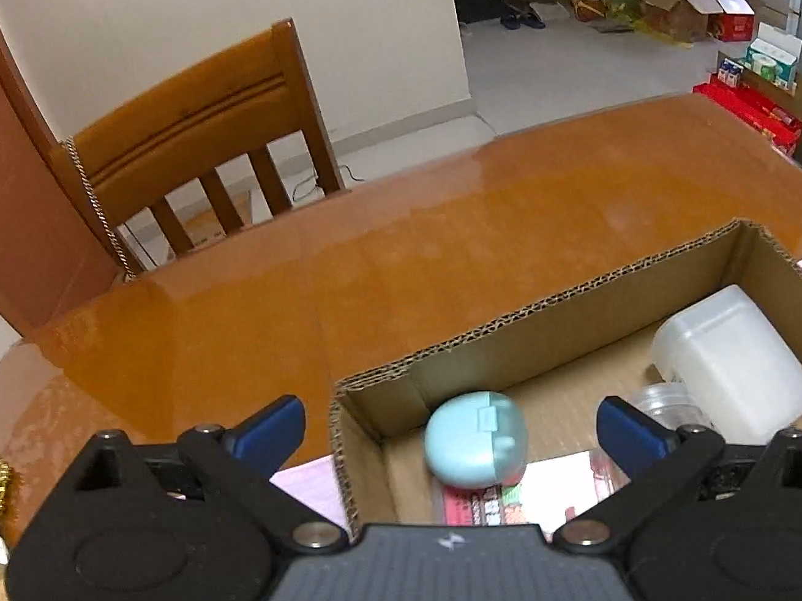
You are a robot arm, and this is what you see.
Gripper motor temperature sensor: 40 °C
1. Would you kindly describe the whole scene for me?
A black gripper with blue pads reaches over an open cardboard box that holds a pale blue rounded case, a white translucent container and a few other items. The box rests on a glossy wooden surface, with a slatted seat on the far side. In the background there is a pale wall, a light floor and some colourful packages.
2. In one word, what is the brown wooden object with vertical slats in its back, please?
Chair
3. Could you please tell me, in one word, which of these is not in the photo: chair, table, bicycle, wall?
Bicycle
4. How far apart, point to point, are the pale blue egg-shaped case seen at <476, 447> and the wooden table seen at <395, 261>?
188 mm
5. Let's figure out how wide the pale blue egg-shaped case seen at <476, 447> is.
49 mm
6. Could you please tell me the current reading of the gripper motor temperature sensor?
It is 40 °C.
